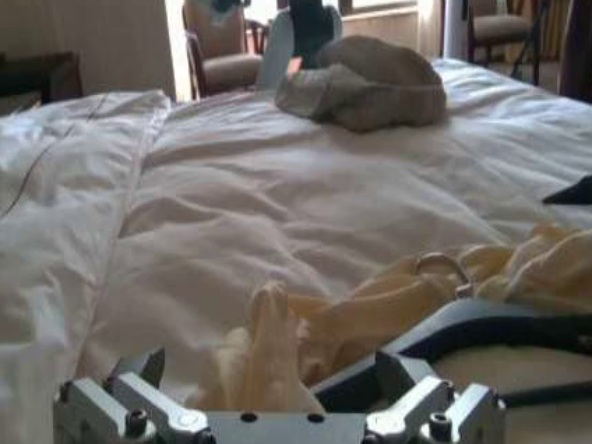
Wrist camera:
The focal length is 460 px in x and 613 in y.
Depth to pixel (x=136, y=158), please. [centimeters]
93 cm.
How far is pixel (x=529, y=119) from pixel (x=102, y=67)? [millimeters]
2739 mm.
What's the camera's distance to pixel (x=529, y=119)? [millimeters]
988 mm.
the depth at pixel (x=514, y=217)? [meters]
0.67 m.
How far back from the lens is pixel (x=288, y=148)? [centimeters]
103 cm.
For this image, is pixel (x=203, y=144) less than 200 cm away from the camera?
Yes.
